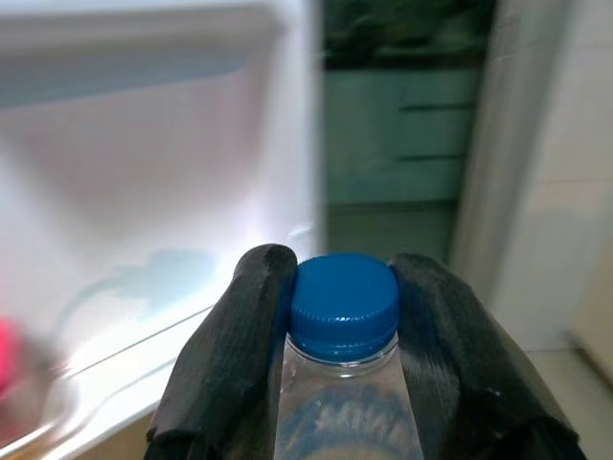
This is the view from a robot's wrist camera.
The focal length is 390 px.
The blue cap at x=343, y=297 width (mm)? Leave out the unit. 23
